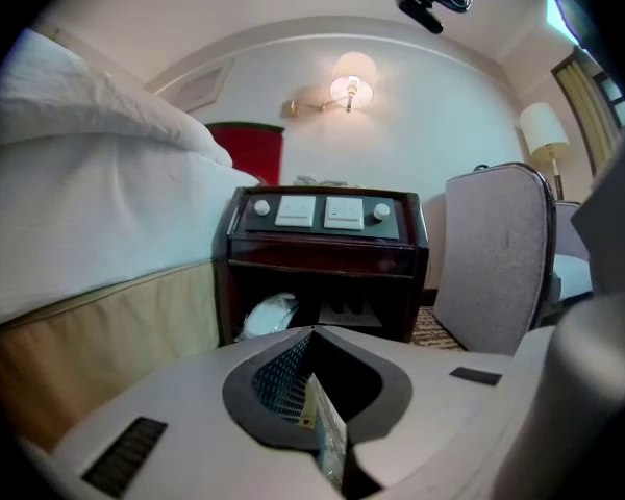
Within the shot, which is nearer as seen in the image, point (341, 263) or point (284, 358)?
point (284, 358)

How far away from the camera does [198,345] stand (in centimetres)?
32.4

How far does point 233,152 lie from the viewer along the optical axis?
845mm

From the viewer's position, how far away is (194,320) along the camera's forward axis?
31.7 cm

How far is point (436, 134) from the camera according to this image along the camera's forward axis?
0.718m

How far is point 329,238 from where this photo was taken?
0.345 meters

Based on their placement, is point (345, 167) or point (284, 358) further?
point (345, 167)

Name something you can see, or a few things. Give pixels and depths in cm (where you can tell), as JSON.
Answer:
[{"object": "shelf slipper", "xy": [270, 318], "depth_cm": 37.7}, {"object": "wall lamp", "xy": [352, 82]}]

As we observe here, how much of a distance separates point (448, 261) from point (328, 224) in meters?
0.678

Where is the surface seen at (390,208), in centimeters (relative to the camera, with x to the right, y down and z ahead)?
(19.2, -10.1, 36.0)

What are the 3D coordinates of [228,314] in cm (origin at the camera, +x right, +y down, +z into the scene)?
(-22.8, 17.6, 38.4)

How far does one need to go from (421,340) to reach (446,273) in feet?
1.129

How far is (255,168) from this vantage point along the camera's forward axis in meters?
0.840

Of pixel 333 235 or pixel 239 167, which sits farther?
pixel 239 167

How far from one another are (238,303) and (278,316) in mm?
131

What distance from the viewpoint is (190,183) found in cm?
28.4

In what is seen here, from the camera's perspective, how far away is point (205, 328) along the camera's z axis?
0.357 metres

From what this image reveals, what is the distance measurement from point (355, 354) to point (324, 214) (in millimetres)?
331
